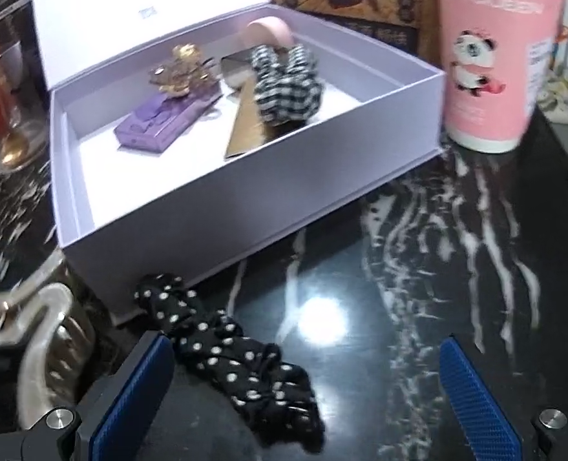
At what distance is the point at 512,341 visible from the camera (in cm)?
15.0

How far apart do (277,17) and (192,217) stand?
253mm

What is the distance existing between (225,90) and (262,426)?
0.913ft

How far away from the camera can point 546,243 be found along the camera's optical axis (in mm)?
181

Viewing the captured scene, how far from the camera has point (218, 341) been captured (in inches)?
5.94

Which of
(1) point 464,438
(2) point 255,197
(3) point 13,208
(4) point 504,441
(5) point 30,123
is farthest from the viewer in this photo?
(5) point 30,123

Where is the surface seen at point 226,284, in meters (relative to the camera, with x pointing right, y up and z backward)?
(-0.029, -0.027, -0.197)

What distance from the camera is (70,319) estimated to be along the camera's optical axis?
16.0 cm

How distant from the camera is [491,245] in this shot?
0.613ft

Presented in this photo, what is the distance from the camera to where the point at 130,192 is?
0.26 m

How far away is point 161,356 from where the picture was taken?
10.9cm

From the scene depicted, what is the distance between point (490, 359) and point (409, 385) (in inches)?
1.49

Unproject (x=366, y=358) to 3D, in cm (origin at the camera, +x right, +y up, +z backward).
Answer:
(3.4, -5.4, -16.0)

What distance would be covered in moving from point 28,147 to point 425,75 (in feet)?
1.11

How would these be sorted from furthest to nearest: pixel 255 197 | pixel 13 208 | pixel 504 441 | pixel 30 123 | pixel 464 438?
1. pixel 30 123
2. pixel 13 208
3. pixel 255 197
4. pixel 464 438
5. pixel 504 441

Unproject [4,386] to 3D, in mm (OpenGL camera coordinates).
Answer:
(-156, -86, -169)

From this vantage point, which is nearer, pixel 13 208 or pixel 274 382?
pixel 274 382

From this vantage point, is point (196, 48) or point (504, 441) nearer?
point (504, 441)

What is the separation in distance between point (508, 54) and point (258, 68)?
0.478 ft

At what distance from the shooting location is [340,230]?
8.26 inches

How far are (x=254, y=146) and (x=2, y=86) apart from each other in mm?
249

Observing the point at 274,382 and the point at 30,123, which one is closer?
the point at 274,382

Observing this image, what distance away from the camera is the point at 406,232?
0.661 ft
